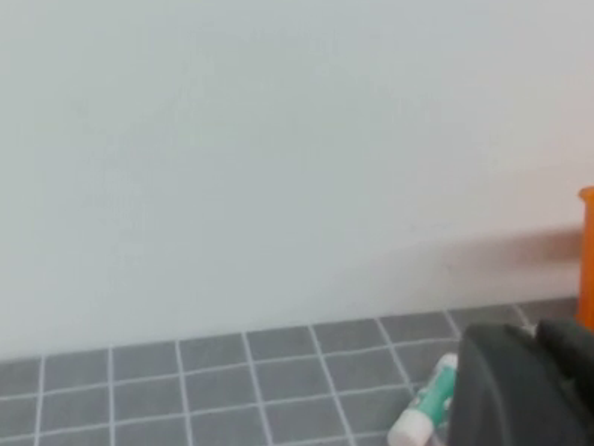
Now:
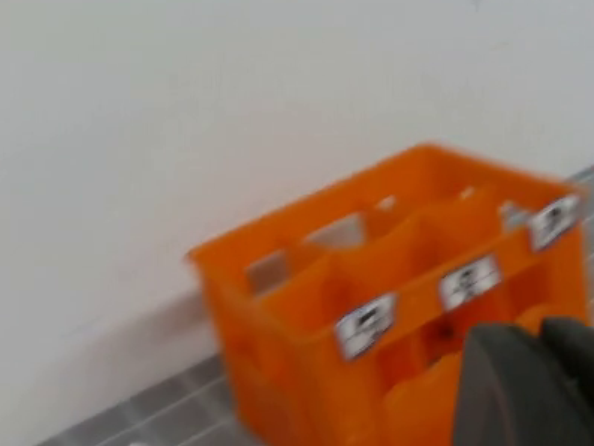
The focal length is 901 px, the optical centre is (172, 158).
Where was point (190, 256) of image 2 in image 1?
[584, 193]
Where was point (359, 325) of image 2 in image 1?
out of view
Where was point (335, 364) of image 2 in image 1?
out of view
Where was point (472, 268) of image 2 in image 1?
out of view
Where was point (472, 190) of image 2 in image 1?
out of view
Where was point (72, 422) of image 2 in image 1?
[390, 312]
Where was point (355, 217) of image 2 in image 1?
out of view
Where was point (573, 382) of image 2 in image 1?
on the gripper
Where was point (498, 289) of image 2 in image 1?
out of view
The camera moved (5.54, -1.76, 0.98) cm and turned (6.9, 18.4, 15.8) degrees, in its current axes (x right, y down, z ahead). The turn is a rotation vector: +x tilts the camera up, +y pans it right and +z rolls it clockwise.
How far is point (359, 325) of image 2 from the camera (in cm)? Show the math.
Same point in image 1: out of view, so can't triangulate
Estimated depth ≈ 47.6 cm
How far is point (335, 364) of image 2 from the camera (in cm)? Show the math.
Same point in image 1: out of view, so can't triangulate
Estimated depth ≈ 47.7 cm
